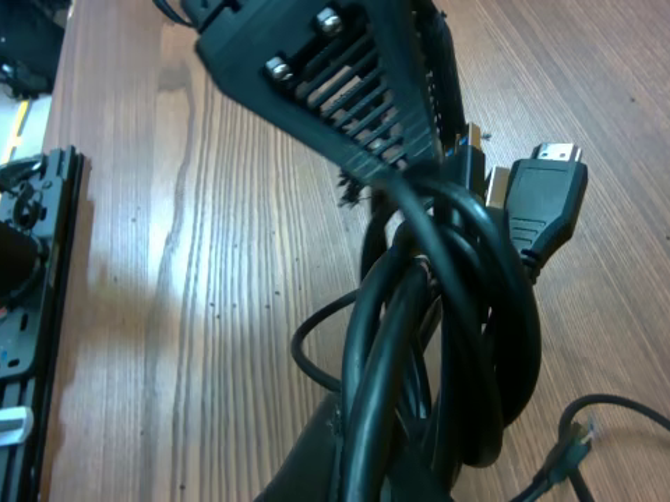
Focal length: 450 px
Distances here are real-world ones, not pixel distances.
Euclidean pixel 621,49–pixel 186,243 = 17.7 inches
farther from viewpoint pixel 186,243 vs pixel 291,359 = pixel 186,243
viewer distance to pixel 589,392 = 11.5 inches
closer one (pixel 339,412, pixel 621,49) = pixel 339,412
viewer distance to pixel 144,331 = 15.5 inches
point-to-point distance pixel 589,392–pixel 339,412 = 11.0 inches
